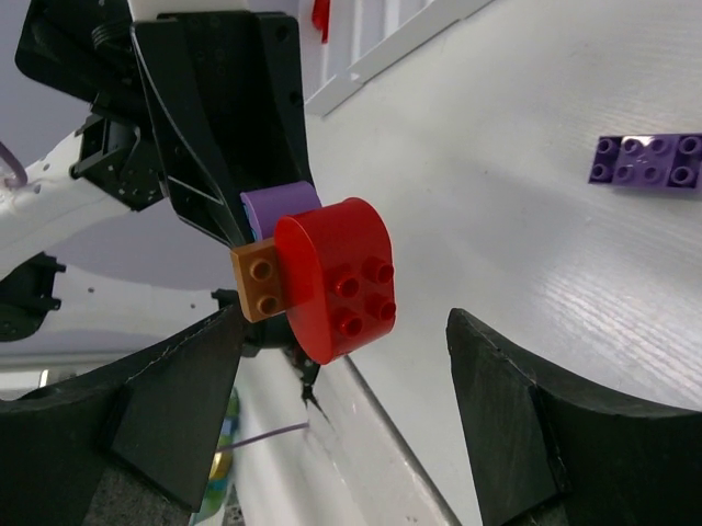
The red lego at (335, 251) sideways from the fingers: how far in cm?

left 0.3 centimetres

Is the purple lego at (632, 161) at a distance of less than 15 centimetres from the tips of the gripper fingers? (Y/N)

N

How far forward along the approach axis does the red lego at (335, 251) sit relative to the gripper's fingertips in cm?

1.5 centimetres

